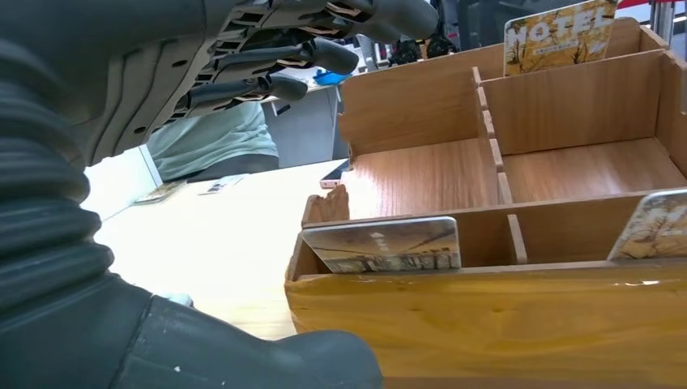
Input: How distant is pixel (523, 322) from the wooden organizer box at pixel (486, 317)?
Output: 1.3 centimetres
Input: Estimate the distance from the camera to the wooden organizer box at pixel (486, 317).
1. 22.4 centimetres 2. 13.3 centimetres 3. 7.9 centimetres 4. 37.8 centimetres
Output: 2
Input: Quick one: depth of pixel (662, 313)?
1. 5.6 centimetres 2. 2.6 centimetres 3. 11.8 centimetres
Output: 3
